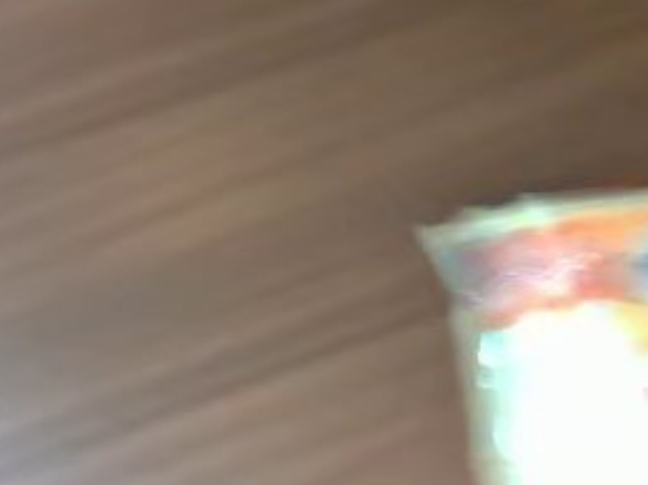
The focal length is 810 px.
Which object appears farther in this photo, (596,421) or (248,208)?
(248,208)

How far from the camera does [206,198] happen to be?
0.317m

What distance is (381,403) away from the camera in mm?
288

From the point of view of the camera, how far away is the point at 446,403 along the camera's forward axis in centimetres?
28.5

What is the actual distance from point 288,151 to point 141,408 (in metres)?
0.111

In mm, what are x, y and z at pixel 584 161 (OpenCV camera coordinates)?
(101, -31, 307)

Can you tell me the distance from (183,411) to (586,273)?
154 millimetres

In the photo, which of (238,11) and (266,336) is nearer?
(266,336)

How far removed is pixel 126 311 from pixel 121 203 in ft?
0.141

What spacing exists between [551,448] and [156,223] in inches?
6.59

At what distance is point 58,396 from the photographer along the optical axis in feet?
0.985

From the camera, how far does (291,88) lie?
1.075 ft

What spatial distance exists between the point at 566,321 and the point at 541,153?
66 mm

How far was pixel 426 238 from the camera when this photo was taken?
0.304 meters

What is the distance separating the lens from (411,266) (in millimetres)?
301

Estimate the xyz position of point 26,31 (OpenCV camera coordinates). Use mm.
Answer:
(-125, -89, 347)

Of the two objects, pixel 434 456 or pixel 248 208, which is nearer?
pixel 434 456

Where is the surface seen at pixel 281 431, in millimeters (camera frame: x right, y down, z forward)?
(-14, 66, 289)

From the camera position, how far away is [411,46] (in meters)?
0.328

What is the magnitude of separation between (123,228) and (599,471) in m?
0.195

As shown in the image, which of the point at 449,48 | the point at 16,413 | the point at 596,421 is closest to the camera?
the point at 596,421

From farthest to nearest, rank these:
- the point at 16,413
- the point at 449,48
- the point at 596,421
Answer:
the point at 449,48
the point at 16,413
the point at 596,421

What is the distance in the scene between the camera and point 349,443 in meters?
0.285
